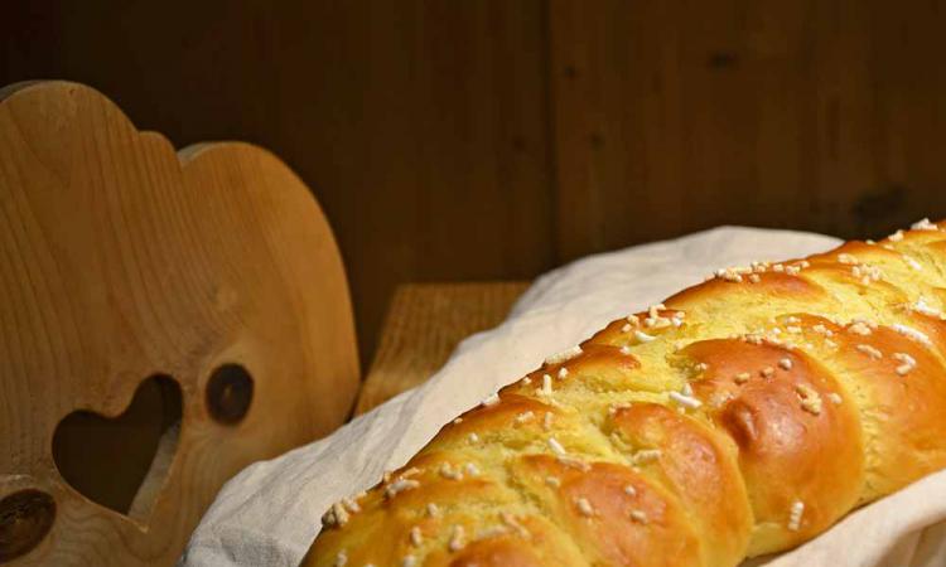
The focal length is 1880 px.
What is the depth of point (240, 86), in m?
0.922
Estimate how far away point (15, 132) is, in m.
0.582
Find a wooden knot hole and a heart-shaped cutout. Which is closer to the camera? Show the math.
Wooden knot hole: at (230, 393), depth ~ 67.1 cm
Heart-shaped cutout: at (122, 449), depth ~ 93.2 cm
Comparison: 67.1 < 93.2
Answer: wooden knot hole
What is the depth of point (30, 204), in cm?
58.8
